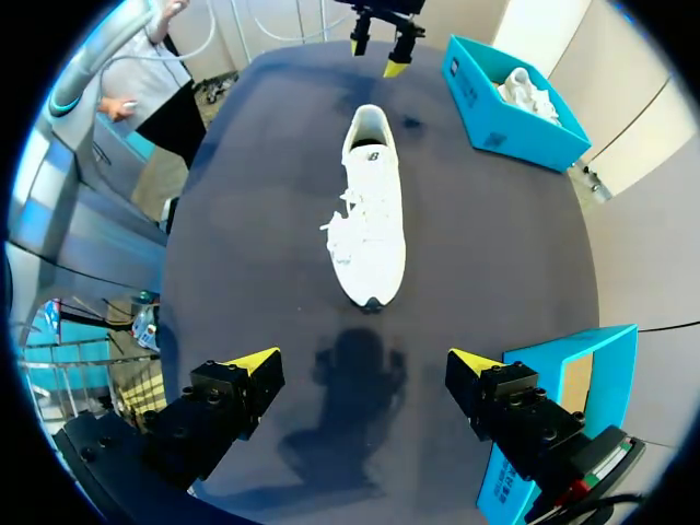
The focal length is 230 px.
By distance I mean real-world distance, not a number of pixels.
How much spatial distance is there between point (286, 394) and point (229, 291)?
7.48 inches

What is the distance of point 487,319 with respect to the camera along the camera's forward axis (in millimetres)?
331

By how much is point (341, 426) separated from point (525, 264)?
0.42m

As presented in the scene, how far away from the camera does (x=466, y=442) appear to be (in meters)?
0.28

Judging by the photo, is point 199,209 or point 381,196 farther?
point 199,209

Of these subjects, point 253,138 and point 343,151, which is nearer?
point 343,151

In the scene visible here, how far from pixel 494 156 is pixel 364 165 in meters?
0.33

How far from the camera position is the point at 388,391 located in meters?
0.31

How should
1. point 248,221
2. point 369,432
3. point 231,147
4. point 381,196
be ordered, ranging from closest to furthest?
point 381,196, point 369,432, point 248,221, point 231,147

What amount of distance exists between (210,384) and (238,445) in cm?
38.8

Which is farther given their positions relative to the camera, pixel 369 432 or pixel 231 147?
pixel 231 147

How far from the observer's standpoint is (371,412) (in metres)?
0.30

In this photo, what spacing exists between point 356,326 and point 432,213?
22.0 centimetres

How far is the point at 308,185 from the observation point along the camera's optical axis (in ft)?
1.23

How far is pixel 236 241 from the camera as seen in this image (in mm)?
353

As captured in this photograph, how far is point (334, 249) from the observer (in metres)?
0.28

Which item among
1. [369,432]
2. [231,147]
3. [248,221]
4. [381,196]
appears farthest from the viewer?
[231,147]

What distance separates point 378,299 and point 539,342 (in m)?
0.33

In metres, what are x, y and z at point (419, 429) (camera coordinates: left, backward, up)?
(-0.086, -0.293, -0.253)

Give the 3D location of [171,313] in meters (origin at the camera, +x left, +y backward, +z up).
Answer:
(0.373, -0.321, -0.085)

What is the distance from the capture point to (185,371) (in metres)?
0.30

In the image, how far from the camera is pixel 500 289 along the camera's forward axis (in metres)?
0.34

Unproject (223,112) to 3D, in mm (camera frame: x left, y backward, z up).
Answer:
(389, -433, 432)
